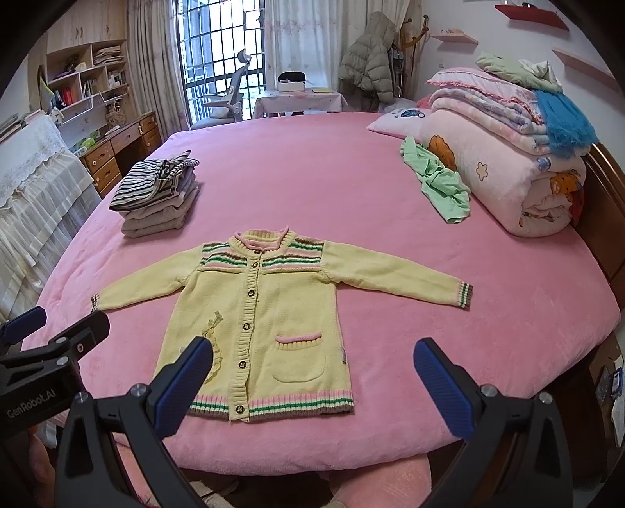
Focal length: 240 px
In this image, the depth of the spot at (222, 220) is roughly 604 millimetres.
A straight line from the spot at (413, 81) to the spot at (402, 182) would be 2033 millimetres long.
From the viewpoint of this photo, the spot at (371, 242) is 546 millimetres away.
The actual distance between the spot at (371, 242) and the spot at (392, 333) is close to 236 millimetres.
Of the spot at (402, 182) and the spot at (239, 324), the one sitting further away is the spot at (402, 182).
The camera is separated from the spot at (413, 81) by 1737 millimetres.
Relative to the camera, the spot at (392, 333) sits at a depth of 384 millimetres.
